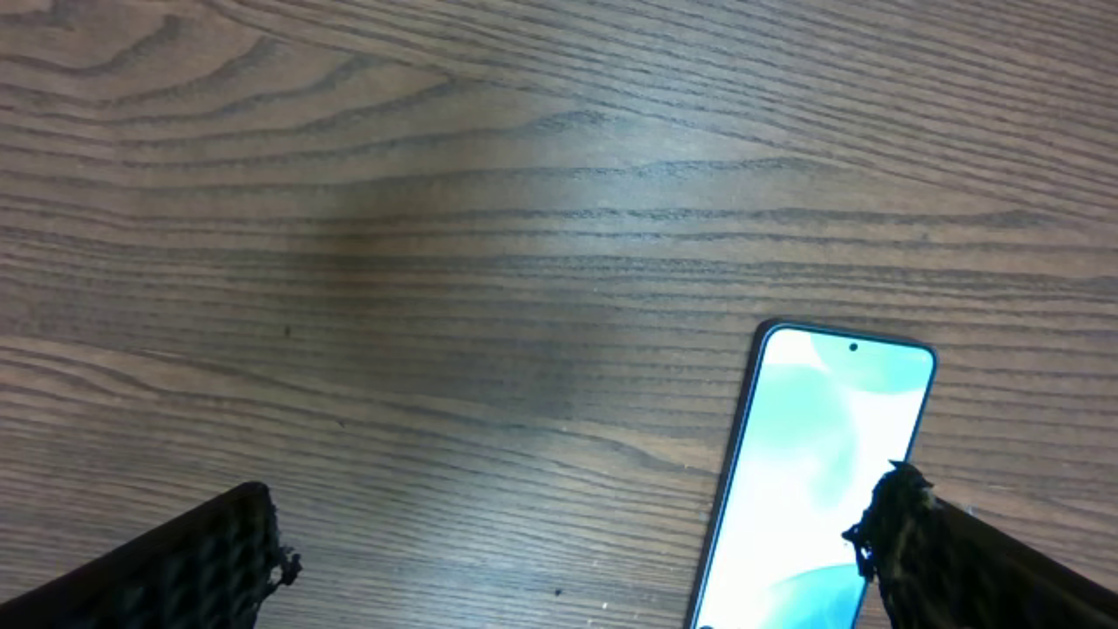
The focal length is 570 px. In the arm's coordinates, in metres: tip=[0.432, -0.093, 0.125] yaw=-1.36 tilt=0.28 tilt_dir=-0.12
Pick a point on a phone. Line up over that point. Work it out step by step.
Phone: pixel (835, 387)
Going straight down, the gripper lands at: (527, 337)
Gap right in the image ≈ 0.124 m
Gap up in the image ≈ -0.019 m
Image right, in the arm's axes = (cos(yaw), sin(yaw)) = (cos(-1.36), sin(-1.36)) = (0.209, -0.978)
Image up, in the arm's axes = (-sin(yaw), cos(yaw)) = (0.978, 0.209)
Move = gap right * image right + gap up * image up = 0.124 * (0.209, -0.978) + (-0.019) * (0.978, 0.209) = (0.007, -0.125) m
New position = tip + move = (0.432, -0.093) + (0.007, -0.125) = (0.439, -0.218) m
Distance to move = sqrt(0.007^2 + (-0.125)^2) = 0.125 m
Lined up already (within 0.02 m)? 0.125 >= 0.02, so no
